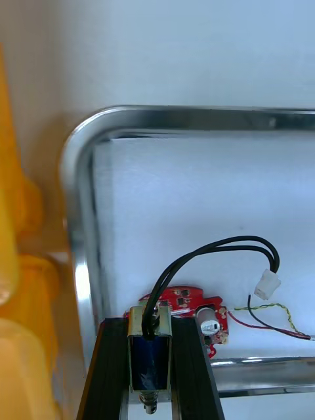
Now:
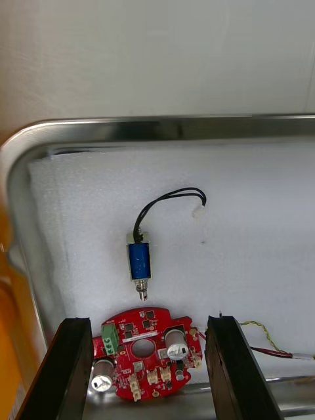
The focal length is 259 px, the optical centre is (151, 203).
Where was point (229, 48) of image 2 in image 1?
[286, 44]
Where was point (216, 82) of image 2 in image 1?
[270, 77]
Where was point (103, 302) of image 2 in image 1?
[142, 279]
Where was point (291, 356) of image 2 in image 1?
[309, 337]
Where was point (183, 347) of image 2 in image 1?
[215, 323]
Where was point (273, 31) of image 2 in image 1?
out of view
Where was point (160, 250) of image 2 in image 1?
[201, 233]
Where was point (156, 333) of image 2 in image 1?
[188, 310]
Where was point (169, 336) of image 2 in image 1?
[201, 313]
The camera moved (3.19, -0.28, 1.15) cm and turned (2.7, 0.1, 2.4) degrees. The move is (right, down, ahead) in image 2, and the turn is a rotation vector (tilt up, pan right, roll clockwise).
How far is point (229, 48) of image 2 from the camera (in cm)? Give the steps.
Same point in image 1: (286, 44)
Lens distortion: small
Corrected for the turn = (286, 44) rotated by (-2.7, -0.1, -2.4) degrees = (275, 55)
Disparity in x = 275 - 229 = 46 px
Pixels from centre = 275 - 151 = 124 px
Depth = (focal length * move right - pixels from centre * move ahead) / disparity = (259 * 3.19 - 124 * 1.15) / 46 = (826.21 - 142.6) / 46 = 683.61 / 46 = 14.9 cm
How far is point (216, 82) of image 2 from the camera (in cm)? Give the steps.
Same point in image 1: (270, 77)
Lens distortion: small
Corrected for the turn = (270, 77) rotated by (-2.7, -0.1, -2.4) degrees = (262, 87)
Disparity in x = 262 - 216 = 46 px
Pixels from centre = 262 - 151 = 111 px
Depth = (focal length * move right - pixels from centre * move ahead) / disparity = (259 * 3.19 - 111 * 1.15) / 46 = (826.21 - 127.65) / 46 = 698.56 / 46 = 15.2 cm
